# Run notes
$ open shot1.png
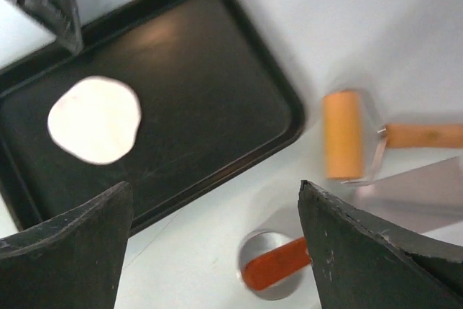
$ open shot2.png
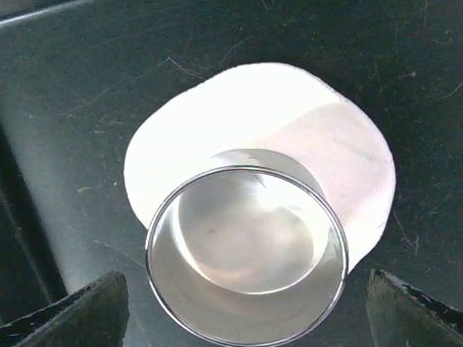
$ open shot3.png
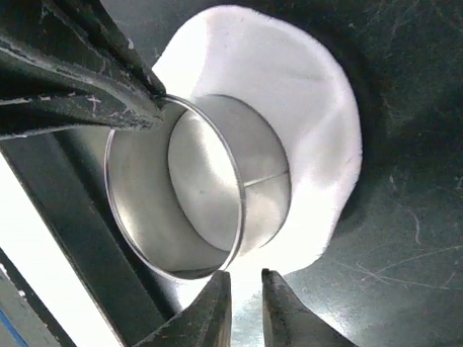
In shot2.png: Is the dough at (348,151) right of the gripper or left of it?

right

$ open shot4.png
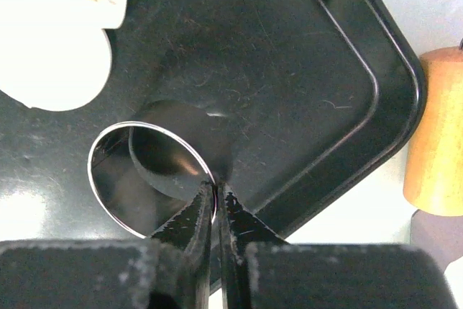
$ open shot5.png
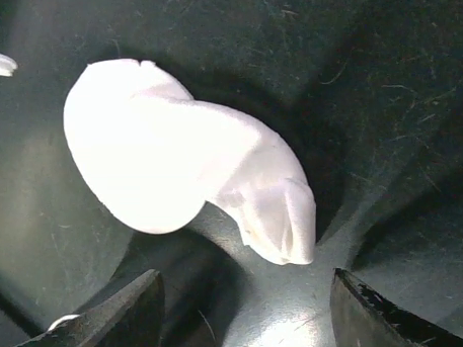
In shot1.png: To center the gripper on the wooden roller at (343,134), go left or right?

right

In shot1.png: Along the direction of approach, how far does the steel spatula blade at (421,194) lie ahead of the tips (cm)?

10.8

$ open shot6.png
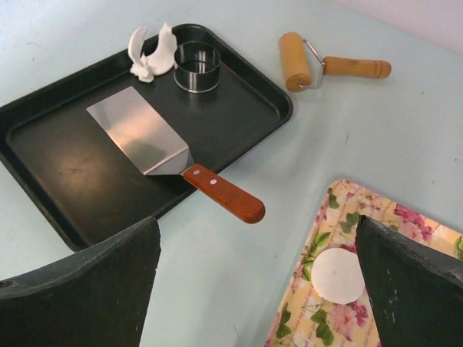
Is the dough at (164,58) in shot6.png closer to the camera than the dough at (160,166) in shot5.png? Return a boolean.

false

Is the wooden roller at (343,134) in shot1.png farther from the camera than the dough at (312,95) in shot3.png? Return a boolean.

true

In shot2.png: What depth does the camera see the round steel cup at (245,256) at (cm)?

18.6

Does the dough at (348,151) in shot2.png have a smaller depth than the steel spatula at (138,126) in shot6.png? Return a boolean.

true

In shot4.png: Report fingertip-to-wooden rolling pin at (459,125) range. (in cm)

13.4

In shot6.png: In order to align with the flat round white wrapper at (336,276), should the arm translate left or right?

right

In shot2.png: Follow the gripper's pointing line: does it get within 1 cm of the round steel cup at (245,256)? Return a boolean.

false

